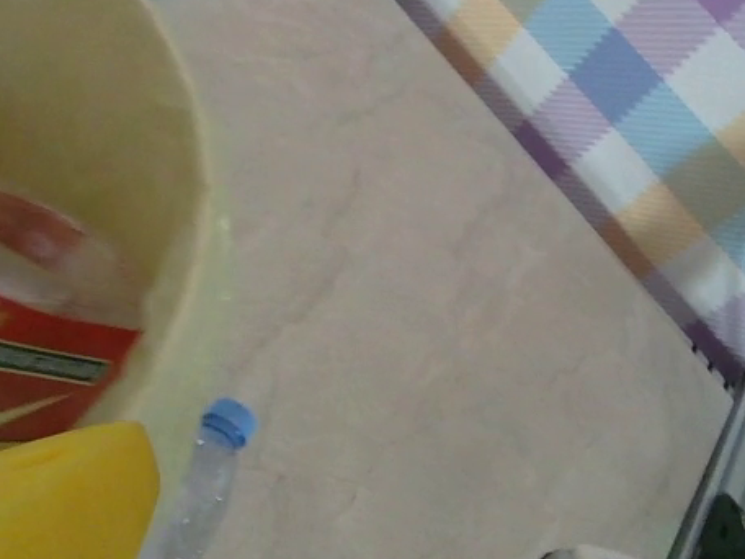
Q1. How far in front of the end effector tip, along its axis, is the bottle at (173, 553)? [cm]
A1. 18.1 cm

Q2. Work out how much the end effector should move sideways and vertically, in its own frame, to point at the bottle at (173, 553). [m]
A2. 0.175 m to the left, 0.272 m down

